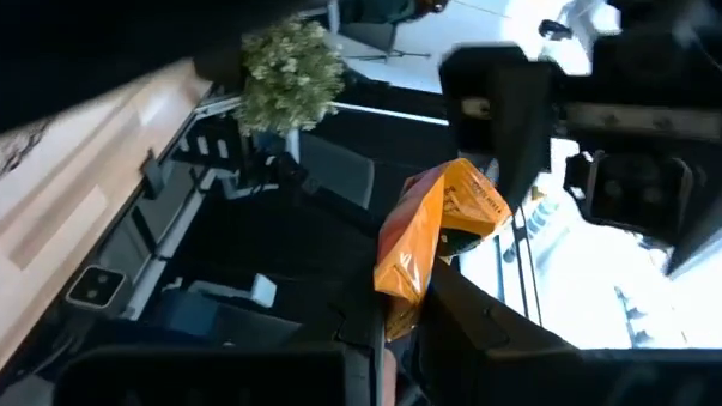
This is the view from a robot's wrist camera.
Operator: Work out whether the orange tea sachet or the spot at <531, 147> is the more distant one. If it isn't there, say None.
Robot: The spot at <531, 147>
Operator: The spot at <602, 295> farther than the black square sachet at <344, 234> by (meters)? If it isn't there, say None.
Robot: None
